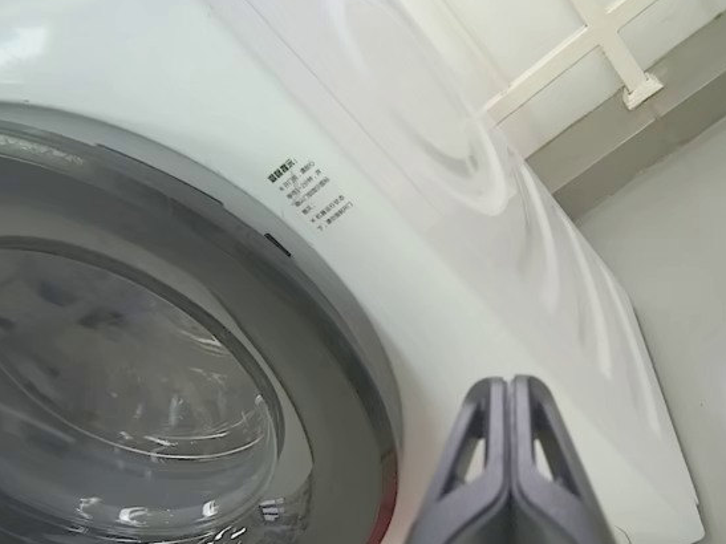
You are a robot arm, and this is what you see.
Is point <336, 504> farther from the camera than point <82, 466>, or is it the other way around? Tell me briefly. Point <82, 466>, it's more distant.
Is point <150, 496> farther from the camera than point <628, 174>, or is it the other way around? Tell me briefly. Point <628, 174>, it's more distant.
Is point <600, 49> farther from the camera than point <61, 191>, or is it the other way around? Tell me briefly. Point <600, 49>, it's more distant.
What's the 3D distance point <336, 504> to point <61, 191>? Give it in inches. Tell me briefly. Around 11 inches.
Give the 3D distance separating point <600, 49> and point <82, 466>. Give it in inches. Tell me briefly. 42 inches
